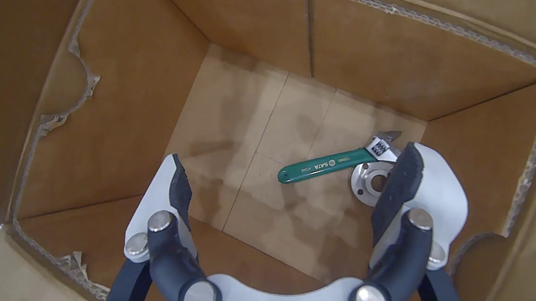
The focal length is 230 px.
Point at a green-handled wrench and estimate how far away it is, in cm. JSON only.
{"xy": [379, 149], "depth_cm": 24.6}
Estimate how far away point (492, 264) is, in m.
0.107
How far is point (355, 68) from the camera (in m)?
0.200
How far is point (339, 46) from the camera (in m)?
0.175
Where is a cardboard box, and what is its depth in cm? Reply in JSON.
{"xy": [240, 42], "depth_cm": 25.1}
